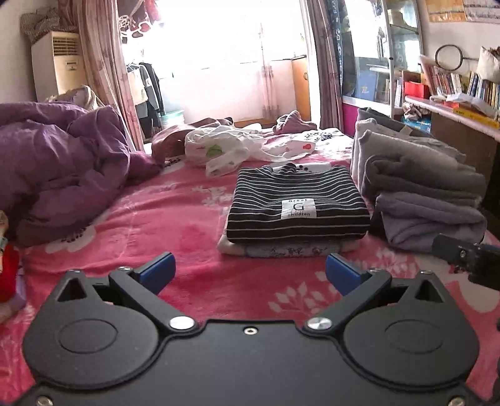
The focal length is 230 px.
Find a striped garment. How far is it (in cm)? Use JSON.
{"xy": [289, 203], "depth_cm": 33.6}
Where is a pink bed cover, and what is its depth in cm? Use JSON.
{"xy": [177, 212], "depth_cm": 49.3}
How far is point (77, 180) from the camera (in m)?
0.509
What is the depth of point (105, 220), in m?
0.511
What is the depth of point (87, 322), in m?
0.050
